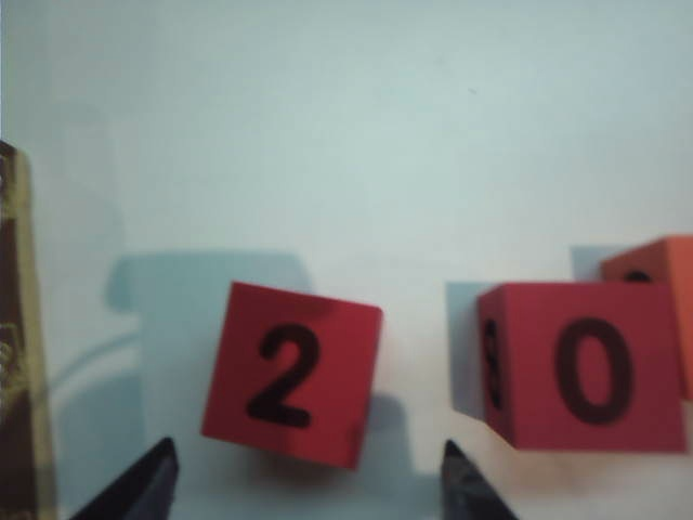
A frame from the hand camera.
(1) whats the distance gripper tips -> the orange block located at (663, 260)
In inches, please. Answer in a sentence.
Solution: It's 5.1 inches.
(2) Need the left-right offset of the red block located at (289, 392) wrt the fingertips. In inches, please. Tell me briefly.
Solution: About 0.5 inches to the left.
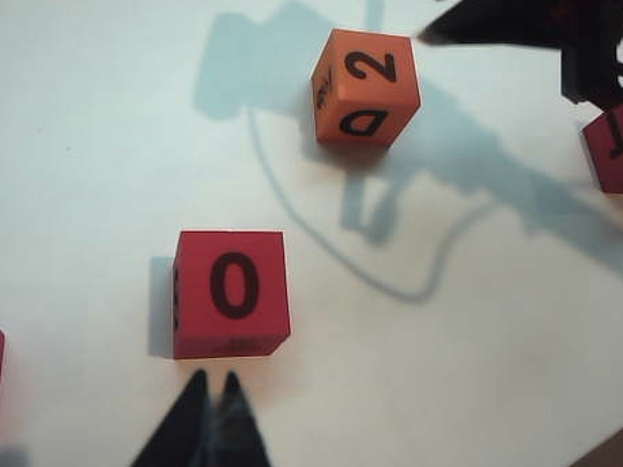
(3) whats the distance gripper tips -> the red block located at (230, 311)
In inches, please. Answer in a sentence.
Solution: It's 7.5 inches.
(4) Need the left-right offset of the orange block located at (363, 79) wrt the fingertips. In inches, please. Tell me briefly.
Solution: About 2.3 inches to the right.
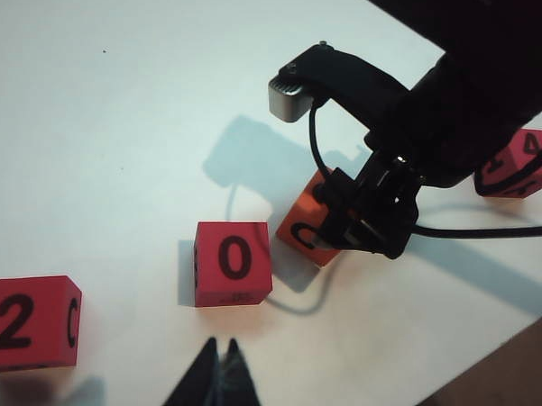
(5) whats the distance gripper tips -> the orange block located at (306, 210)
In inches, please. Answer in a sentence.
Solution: It's 8.4 inches.
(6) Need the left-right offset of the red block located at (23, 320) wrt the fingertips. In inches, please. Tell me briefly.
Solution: About 5.2 inches to the left.
